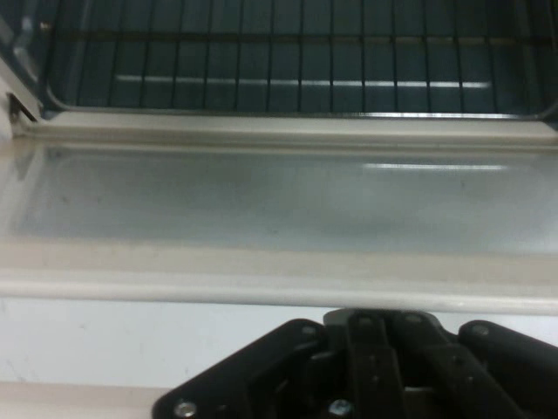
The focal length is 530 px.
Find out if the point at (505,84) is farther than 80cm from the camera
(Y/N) N
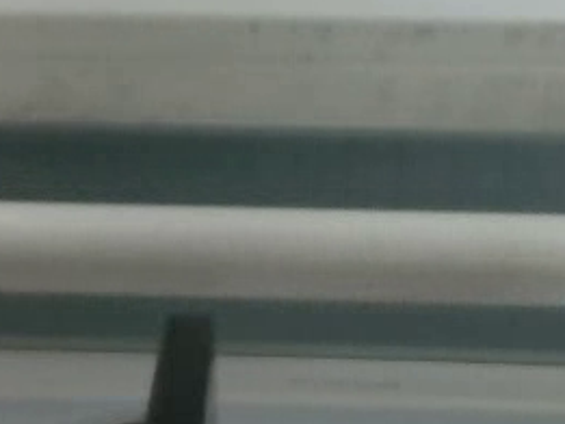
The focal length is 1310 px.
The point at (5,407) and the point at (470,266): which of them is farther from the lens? the point at (5,407)
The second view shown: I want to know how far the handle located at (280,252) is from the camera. 30.2cm
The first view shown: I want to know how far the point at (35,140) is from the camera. 40.0cm
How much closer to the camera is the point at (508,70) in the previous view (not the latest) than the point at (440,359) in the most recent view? 10.0cm
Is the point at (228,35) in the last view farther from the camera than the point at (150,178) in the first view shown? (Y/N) N
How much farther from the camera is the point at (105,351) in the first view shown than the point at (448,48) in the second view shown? 5.0cm
